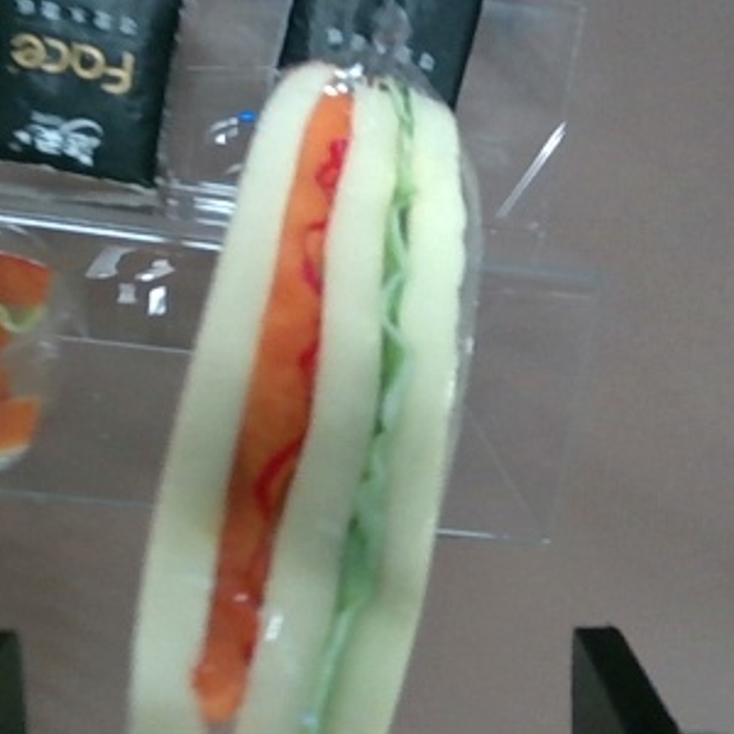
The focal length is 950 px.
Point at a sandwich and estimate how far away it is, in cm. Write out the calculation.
Pixel: (309, 436)
Edge pixels: (179, 404), (452, 458)
Size in pixels = sqrt((452 - 179)^2 + (458 - 404)^2) = 278 px
Actual size: about 5.4 cm
Distance from the camera = focal length * actual size / size in pixels = 950 * 5.4 / 278 = 18.5 cm
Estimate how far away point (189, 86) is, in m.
0.362
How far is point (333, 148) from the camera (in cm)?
20.8
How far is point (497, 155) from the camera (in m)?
0.392
